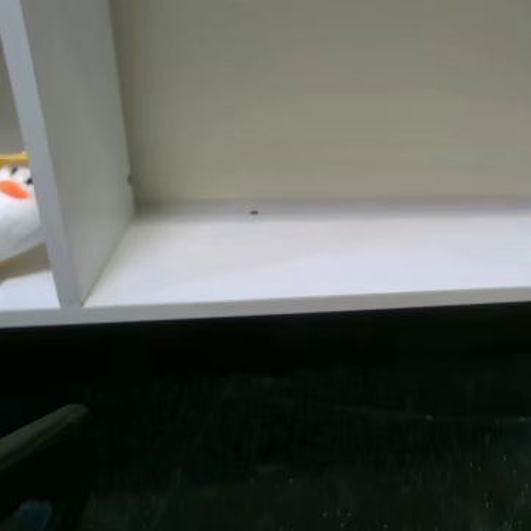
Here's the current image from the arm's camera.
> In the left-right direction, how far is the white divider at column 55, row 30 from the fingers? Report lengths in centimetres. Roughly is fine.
Left by 16 centimeters.
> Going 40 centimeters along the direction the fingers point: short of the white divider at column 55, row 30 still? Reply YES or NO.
NO.
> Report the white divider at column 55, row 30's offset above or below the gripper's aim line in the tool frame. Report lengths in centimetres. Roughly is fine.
Up by 6 centimeters.
